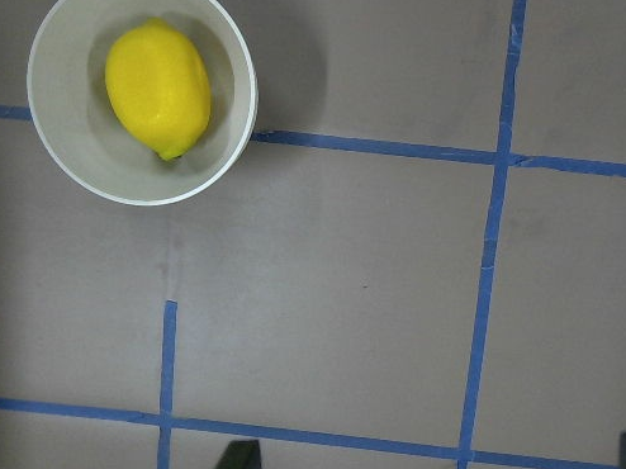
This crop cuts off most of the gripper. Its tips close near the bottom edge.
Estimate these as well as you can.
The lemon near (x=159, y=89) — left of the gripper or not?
yes
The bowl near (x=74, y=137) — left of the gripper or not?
yes
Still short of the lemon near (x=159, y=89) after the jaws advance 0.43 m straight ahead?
no
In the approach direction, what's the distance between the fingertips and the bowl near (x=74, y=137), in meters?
0.261
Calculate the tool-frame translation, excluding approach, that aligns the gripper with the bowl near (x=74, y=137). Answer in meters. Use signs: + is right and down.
[-0.235, -0.099]
